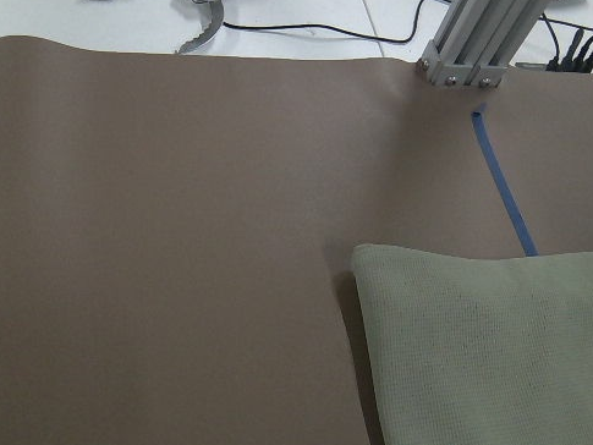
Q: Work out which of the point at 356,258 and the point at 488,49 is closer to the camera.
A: The point at 356,258.
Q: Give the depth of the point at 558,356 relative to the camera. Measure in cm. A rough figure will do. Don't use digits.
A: Thirty-seven centimetres.
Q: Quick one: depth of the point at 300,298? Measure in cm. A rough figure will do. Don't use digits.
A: Thirty-five centimetres.
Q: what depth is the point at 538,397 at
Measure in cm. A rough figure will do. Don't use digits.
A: Thirty-five centimetres.
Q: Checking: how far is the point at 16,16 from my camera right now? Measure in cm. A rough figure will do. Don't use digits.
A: Fifty-eight centimetres.
